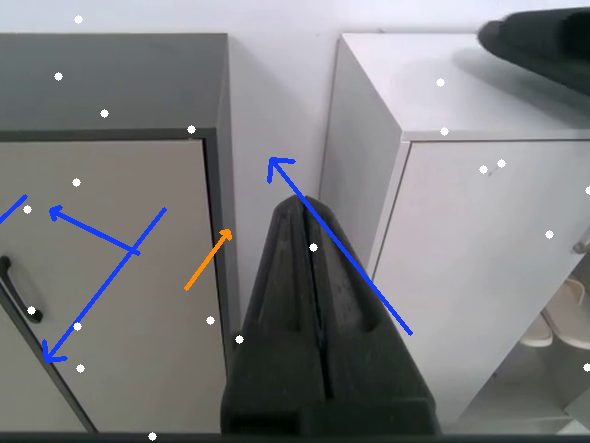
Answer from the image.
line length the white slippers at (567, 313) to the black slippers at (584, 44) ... 22 in
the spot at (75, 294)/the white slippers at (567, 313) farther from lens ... the white slippers at (567, 313)
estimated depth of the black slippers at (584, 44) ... 16 in
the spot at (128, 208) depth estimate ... 16 in
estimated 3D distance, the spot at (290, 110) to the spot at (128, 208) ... 15 in
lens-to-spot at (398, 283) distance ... 21 in
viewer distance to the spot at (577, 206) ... 19 in
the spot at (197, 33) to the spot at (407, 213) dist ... 16 in
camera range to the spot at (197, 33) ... 23 in
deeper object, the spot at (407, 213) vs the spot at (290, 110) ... the spot at (290, 110)
